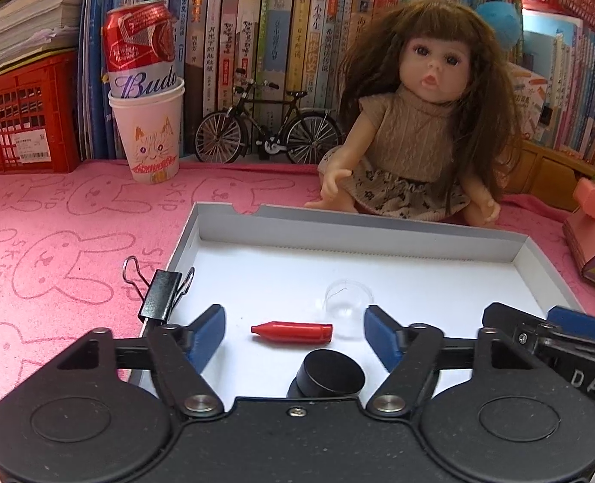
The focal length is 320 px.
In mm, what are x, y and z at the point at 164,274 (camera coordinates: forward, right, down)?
(163, -72, 18)

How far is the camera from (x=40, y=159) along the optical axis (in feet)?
0.98

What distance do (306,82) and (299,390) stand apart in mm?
329

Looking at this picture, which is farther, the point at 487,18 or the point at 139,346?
the point at 487,18

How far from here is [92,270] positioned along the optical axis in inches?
7.96

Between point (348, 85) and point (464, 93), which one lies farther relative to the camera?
point (348, 85)

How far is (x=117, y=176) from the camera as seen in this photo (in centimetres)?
31.3

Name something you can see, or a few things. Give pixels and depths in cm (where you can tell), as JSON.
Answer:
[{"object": "white shallow box", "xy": [230, 215], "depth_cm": 23.2}, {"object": "red pen cap", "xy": [292, 331], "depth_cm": 17.4}, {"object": "red can", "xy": [140, 45], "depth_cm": 21.3}, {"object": "black round lid", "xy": [333, 377], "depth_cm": 14.8}, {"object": "red crate", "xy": [12, 121]}, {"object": "black binder clip", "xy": [162, 295], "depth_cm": 15.2}]

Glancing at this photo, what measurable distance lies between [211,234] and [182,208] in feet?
0.21

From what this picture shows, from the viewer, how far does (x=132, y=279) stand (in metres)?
0.20

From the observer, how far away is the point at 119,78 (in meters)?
0.23

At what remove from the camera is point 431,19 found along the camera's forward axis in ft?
0.66

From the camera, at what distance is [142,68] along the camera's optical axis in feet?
0.74

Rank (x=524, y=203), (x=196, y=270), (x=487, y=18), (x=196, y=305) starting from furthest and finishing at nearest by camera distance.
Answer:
(x=524, y=203), (x=487, y=18), (x=196, y=270), (x=196, y=305)

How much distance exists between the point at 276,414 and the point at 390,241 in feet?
0.68

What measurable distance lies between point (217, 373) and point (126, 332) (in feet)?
0.21

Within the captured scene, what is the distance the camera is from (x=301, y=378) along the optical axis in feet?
0.49

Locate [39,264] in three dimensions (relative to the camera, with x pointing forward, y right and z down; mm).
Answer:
(195, -206, 20)
